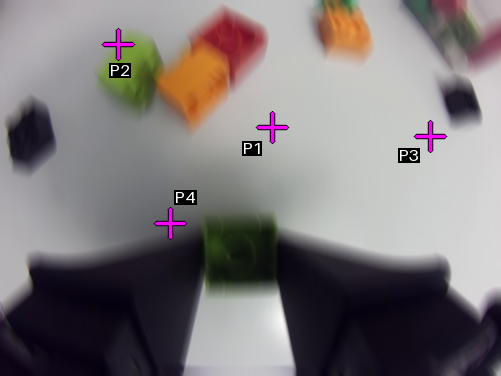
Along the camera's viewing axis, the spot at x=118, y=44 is 12.6cm out.
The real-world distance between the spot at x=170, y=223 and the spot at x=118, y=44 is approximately 13.1cm.
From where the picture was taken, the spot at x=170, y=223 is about 12.0cm away.
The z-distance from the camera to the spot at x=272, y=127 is 13.0cm.
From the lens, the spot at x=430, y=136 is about 14.3cm away.
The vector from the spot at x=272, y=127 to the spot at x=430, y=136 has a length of 13.0cm.
